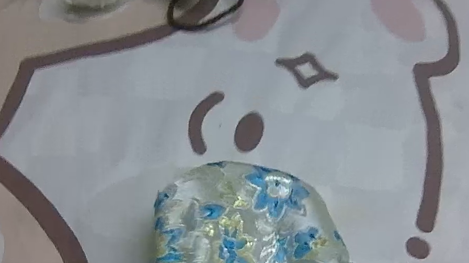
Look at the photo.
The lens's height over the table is 18.5 cm.
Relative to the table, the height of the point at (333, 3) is 0.0 cm.
